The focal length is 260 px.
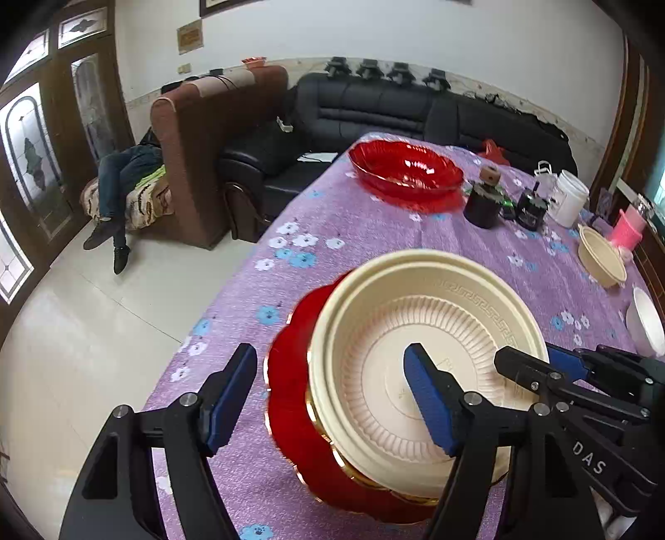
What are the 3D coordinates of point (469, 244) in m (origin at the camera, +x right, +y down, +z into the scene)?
(0.191, -0.049, 0.315)

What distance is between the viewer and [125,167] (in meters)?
1.108

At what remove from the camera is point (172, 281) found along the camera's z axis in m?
1.249

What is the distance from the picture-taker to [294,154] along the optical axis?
4.145 ft

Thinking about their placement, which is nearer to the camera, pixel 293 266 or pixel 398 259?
pixel 398 259

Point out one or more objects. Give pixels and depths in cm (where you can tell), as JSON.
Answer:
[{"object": "red gold-trimmed plate", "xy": [291, 415], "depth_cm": 14.0}, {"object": "table", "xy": [365, 232], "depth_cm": 31.5}, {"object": "cream bowl", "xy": [600, 259]}, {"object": "white tub", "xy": [571, 197]}, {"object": "black sofa", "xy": [436, 112], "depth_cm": 108.0}, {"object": "white bowl", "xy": [648, 324]}]

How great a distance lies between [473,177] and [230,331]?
53.9 centimetres

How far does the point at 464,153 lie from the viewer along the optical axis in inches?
21.55

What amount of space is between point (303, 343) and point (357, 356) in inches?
1.80

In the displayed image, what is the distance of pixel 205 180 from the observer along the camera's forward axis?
1110mm

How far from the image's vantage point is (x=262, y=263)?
274mm

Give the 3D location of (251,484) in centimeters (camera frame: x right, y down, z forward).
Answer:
(-5.8, 15.0, 13.6)

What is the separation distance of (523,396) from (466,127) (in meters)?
1.456

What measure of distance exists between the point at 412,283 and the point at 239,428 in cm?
16.8

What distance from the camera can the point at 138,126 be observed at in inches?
73.80

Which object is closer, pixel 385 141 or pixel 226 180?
pixel 385 141

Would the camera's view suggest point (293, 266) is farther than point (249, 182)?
No

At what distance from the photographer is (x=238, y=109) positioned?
105.9 cm
